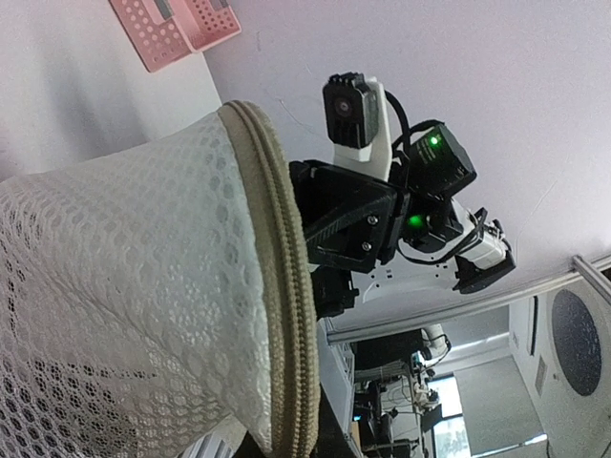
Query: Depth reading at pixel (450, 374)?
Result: Looks like 459.4 centimeters.
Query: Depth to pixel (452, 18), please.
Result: I'd estimate 52.3 centimeters.
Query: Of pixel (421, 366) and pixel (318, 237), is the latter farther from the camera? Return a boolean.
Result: false
